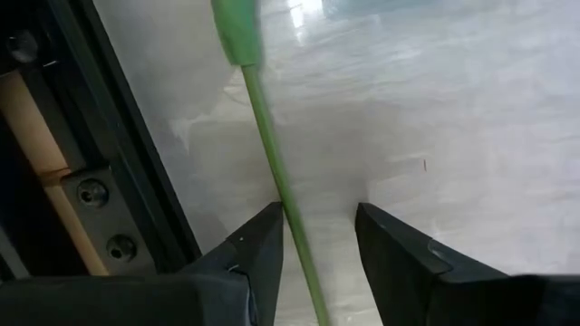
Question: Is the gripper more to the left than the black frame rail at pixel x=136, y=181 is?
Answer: no

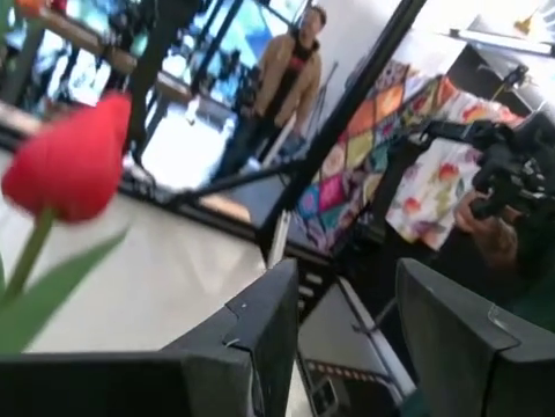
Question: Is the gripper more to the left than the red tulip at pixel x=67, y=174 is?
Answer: no

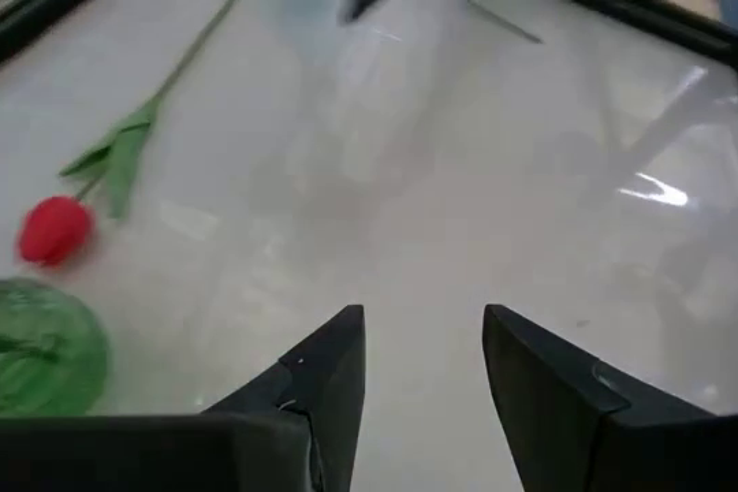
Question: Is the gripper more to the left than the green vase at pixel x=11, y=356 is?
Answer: no

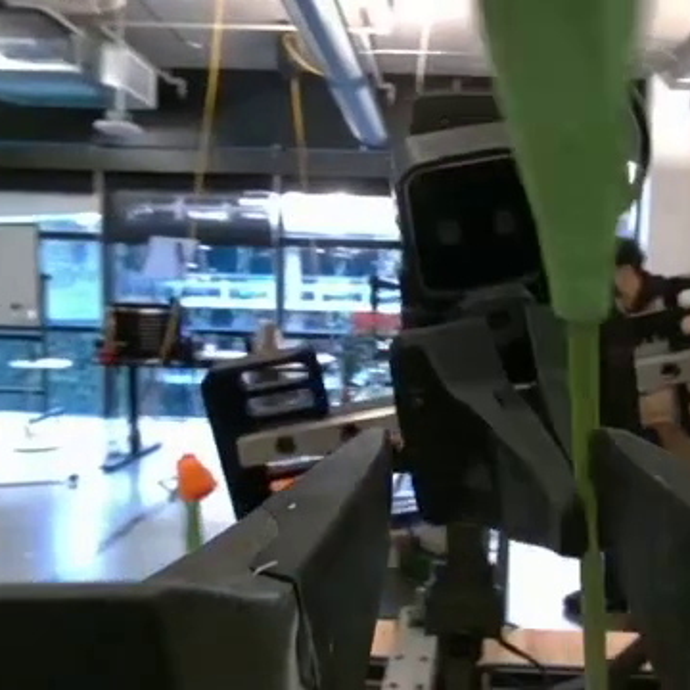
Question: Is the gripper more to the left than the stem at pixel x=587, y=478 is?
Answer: yes

